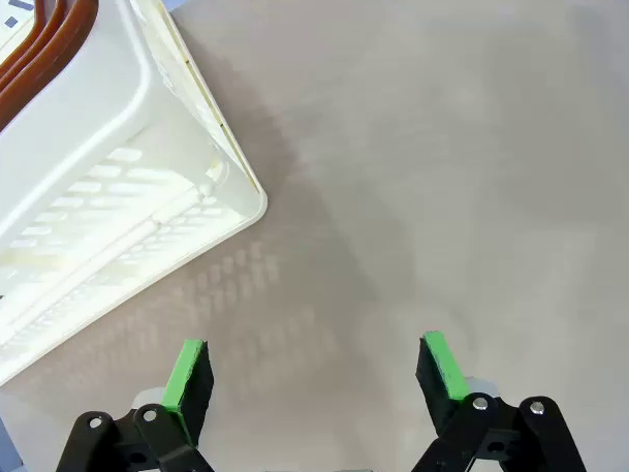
<question>Looking at this photo, is the spot at pixel <453, 285> or the Shopping basket at pixel <109, 183> farther from where the picture was taken?</question>
<answer>The spot at pixel <453, 285>.</answer>
<question>Is it more than 43 cm from the camera to the spot at pixel <558, 243>?</question>
<answer>No.</answer>
<question>how far is the Shopping basket at pixel <109, 183> from the spot at pixel <26, 107> in real life</question>
<answer>About 6.1 cm.</answer>
<question>how far is the spot at pixel <453, 285> from the spot at pixel <489, 411> in real life</question>
<answer>About 16.1 cm.</answer>
<question>Depth reading at the spot at pixel <389, 189>?</question>
<answer>About 25.5 cm.</answer>
<question>what depth is the spot at pixel <245, 40> at</question>
<answer>About 28.6 cm.</answer>
<question>Distance between the spot at pixel <245, 40> and the spot at pixel <580, 4> please</question>
<answer>About 34.0 cm.</answer>
